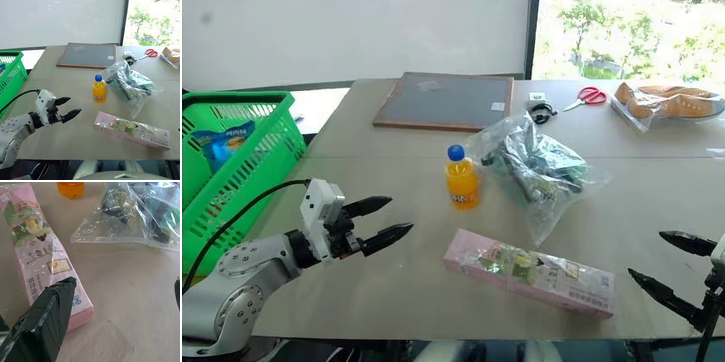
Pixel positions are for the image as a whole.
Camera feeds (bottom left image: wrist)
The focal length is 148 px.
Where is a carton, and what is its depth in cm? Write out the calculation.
Pixel: (40, 246)
Opposite edges: (19, 265), (61, 244)
Apparent span = sqrt((61 - 19)^2 + (265 - 244)^2) = 47 px
Physical span: about 5.8 cm
Distance = focal length * physical span / apparent span = 148 * 5.8 / 47 = 18.3 cm
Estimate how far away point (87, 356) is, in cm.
16.4
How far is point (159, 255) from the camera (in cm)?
26.1
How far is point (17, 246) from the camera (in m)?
0.191
